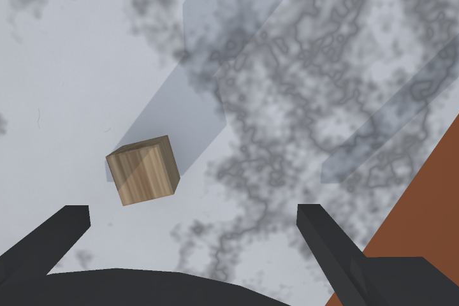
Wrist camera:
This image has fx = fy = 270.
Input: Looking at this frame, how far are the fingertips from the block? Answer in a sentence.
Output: That's about 32 mm.
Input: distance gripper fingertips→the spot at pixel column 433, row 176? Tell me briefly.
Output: 119 mm, roughly.
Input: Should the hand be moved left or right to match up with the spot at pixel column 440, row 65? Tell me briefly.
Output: Hmm, right.
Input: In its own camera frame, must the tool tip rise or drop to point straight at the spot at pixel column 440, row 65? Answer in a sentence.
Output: Head up to aim at the spot at pixel column 440, row 65.
